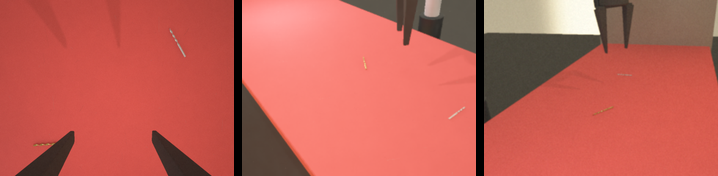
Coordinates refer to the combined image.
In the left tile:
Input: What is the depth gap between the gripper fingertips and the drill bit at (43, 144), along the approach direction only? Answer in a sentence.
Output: In the pointing direction, the distance still to close between the jaws and the drill bit at (43, 144) is 124 mm.
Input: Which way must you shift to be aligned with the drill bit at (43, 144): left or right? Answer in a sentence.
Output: In the photo, the drill bit at (43, 144) is found to the left of the gripper.
